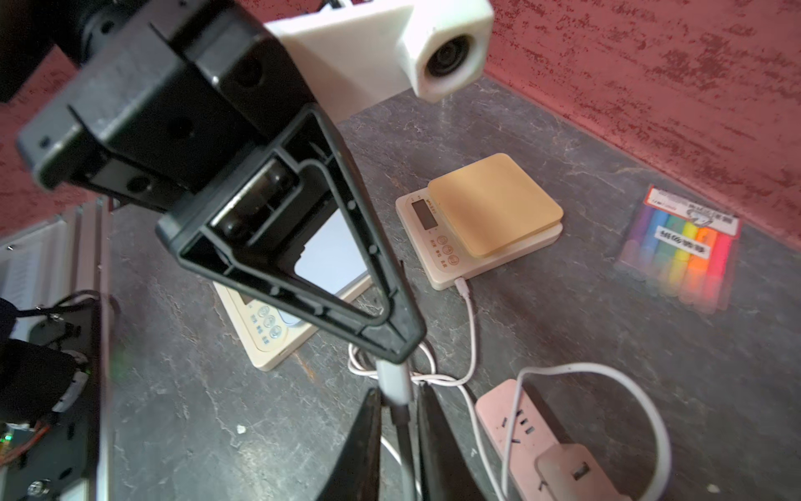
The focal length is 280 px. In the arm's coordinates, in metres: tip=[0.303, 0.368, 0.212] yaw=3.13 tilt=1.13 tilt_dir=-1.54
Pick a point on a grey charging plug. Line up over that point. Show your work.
Grey charging plug: pixel (393, 379)
Spot straight below the gripper: (396, 405)
Offset right in the picture ≈ 0.000 m
Offset up in the picture ≈ 0.006 m
Picture right, in the arm's axes = (cos(yaw), sin(yaw)) = (cos(3.13), sin(3.13)) = (-1.000, 0.012)
Picture up, in the arm's axes = (-sin(yaw), cos(yaw)) = (-0.012, -1.000)
Move = offset right × picture right + offset up × picture up = 0.000 × (-1.000, 0.012) + 0.006 × (-0.012, -1.000) = (0.000, -0.006) m
New position = tip + move = (0.303, 0.368) + (0.000, -0.006) = (0.303, 0.362) m
Distance to move = √(0.000² + (-0.006)²) = 0.006 m
Lined up before moving (within 0.02 m)? 0.006 < 0.02, so yes
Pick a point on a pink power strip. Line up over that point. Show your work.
Pink power strip: pixel (520, 426)
Spot straight below the gripper: (396, 405)
Offset right in the picture ≈ 0.086 m
Offset up in the picture ≈ 0.015 m (measured parallel to the ground, though from here the point appears below the landing spot)
Picture right, in the arm's axes = (cos(yaw), sin(yaw)) = (cos(3.13), sin(3.13)) = (-1.000, 0.012)
Picture up, in the arm's axes = (-sin(yaw), cos(yaw)) = (-0.012, -1.000)
Move = offset right × picture right + offset up × picture up = 0.086 × (-1.000, 0.012) + 0.015 × (-0.012, -1.000) = (-0.086, -0.014) m
New position = tip + move = (0.303, 0.368) + (-0.086, -0.014) = (0.217, 0.354) m
Distance to move = √((-0.086)² + (-0.014)²) = 0.087 m
Lined up before moving (within 0.02 m)? 0.087 ≥ 0.02, so no
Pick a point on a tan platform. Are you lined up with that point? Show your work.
Tan platform: pixel (494, 203)
Spot straight below the gripper: (396, 405)
Offset right in the picture ≈ 0.107 m
Offset up in the picture ≈ 0.233 m
Picture right, in the arm's axes = (cos(yaw), sin(yaw)) = (cos(3.13), sin(3.13)) = (-1.000, 0.012)
Picture up, in the arm's axes = (-sin(yaw), cos(yaw)) = (-0.012, -1.000)
Move = offset right × picture right + offset up × picture up = 0.107 × (-1.000, 0.012) + 0.233 × (-0.012, -1.000) = (-0.110, -0.232) m
New position = tip + move = (0.303, 0.368) + (-0.110, -0.232) = (0.193, 0.136) m
Distance to move = √((-0.110)² + (-0.232)²) = 0.257 m
Lined up (within 0.02 m)? 0.257 ≥ 0.02, so no
